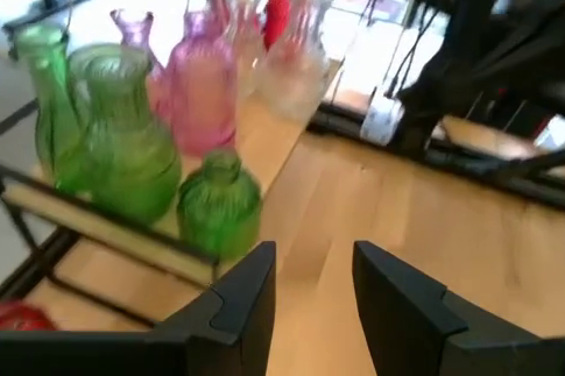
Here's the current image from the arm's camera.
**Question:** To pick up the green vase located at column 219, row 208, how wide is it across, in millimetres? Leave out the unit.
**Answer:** 60

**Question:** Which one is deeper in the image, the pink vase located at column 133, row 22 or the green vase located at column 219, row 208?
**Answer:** pink vase

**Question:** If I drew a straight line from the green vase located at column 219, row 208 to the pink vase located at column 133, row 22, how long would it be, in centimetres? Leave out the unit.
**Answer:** 18.2

